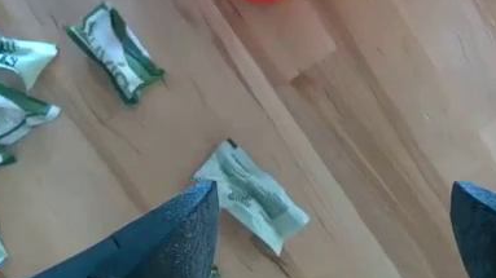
Should the TCP slide left or right to align with the single loose sachet seen at (251, 197)? Tell me briefly.
In this image, the single loose sachet seen at (251, 197) sits on the gripper's left.
would 2 inches of forward travel leave the gripper short of the single loose sachet seen at (251, 197)
(Y/N)
Y
